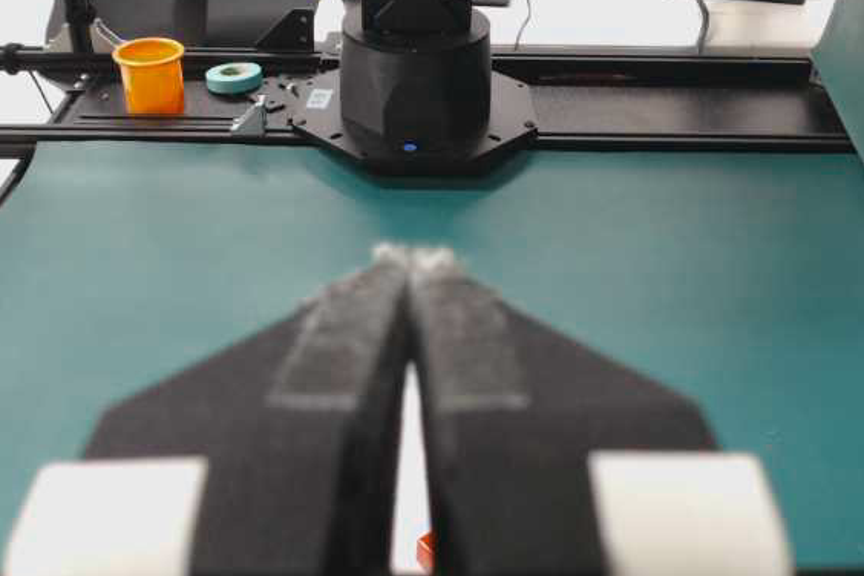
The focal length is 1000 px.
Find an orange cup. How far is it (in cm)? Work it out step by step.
Location: (150, 72)
Endpoints: (121, 76), (183, 76)
Size in the image = 183 − 121 = 62 px
Actual size ≈ 5.1 cm
Distance from the camera = focal length × actual size / size in the image = 1000 × 5.1 / 62 = 82.3 cm
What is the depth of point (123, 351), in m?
0.591
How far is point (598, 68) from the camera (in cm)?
96.1
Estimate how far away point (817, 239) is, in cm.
72.6
